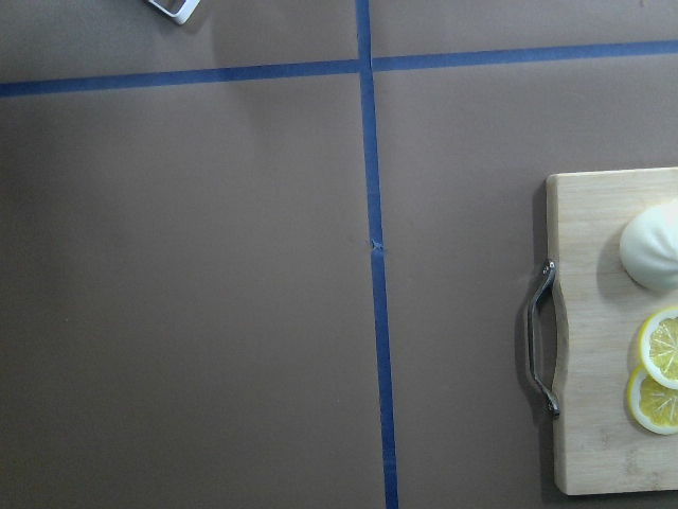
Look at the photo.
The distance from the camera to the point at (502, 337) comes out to 0.372 m.
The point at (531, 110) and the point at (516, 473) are 0.274 m apart.
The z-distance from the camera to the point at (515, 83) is 0.362 m.
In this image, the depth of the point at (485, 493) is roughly 0.379 m.
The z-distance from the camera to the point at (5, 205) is 0.368 m.
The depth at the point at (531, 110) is 0.363 m.
